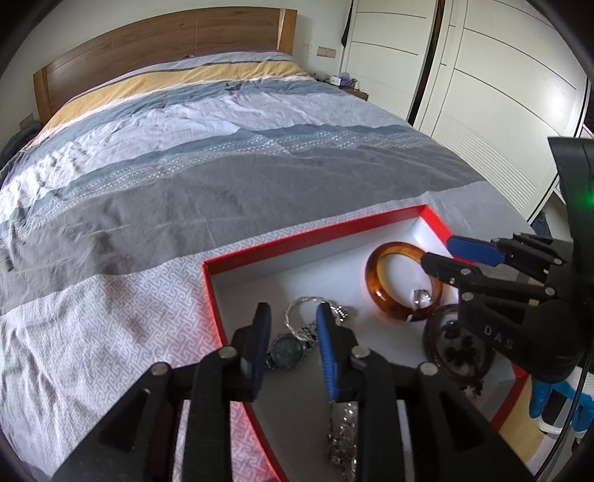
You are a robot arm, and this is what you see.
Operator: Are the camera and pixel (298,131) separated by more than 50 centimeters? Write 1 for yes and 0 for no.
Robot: 0
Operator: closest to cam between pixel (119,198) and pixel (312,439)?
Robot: pixel (312,439)
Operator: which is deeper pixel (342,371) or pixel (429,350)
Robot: pixel (429,350)
